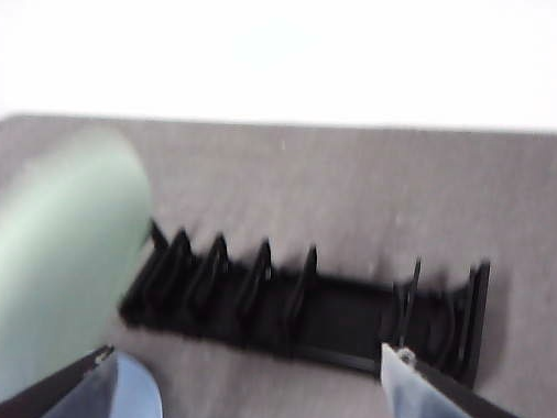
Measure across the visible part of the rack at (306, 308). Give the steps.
Actual size ≈ 38.9 cm
Edges: (131, 285), (482, 325)
Size in the image = √((482 - 131)² + (325 - 285)²) = 353 px
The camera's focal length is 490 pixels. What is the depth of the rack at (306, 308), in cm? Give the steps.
Depth = focal length · actual size / size in the image = 490 · 38.9 / 353 = 54.0 cm
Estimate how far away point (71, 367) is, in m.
0.110
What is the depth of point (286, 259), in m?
0.635
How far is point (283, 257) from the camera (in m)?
0.637
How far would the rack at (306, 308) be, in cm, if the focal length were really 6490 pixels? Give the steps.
Depth = focal length · actual size / size in the image = 6490 · 38.9 / 353 = 715.2 cm
